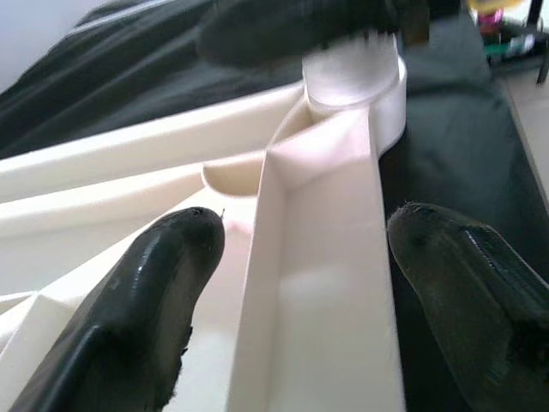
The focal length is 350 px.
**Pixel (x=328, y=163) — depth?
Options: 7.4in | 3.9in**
7.4in

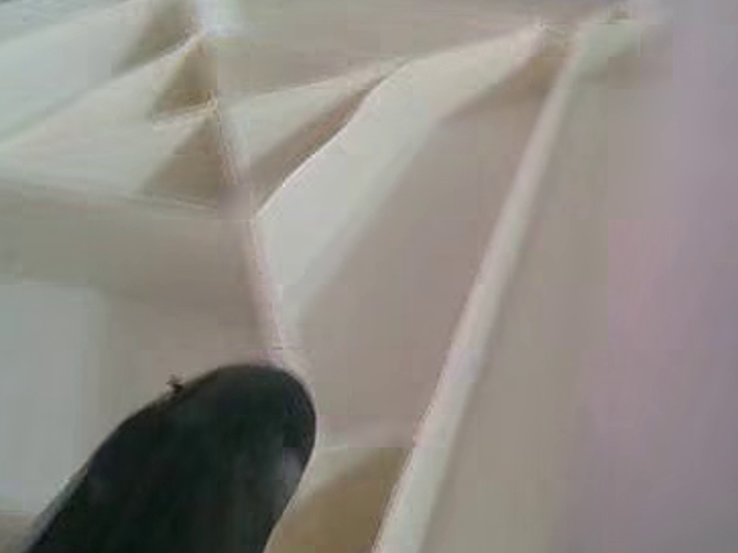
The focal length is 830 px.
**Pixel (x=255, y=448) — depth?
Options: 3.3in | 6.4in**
3.3in

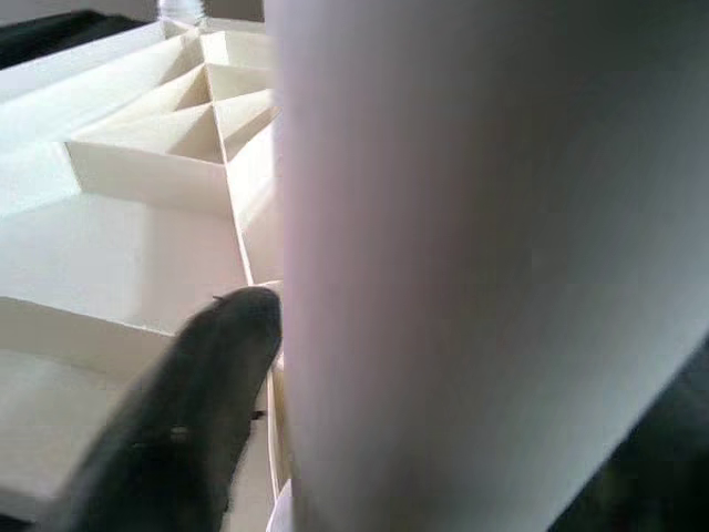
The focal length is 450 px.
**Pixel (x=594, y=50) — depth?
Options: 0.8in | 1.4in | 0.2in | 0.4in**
1.4in

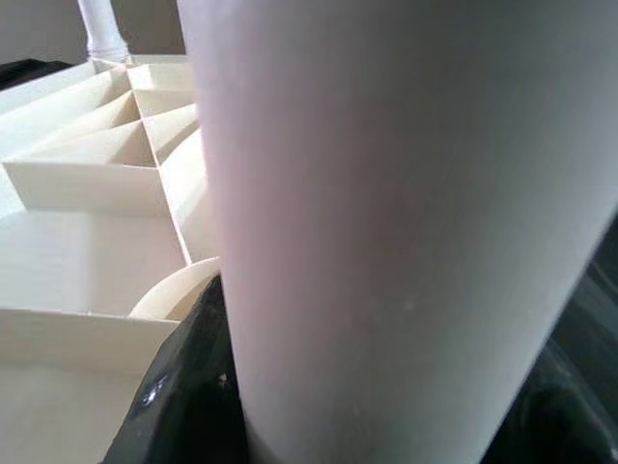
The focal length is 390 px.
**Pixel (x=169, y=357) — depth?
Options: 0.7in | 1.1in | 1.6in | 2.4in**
2.4in

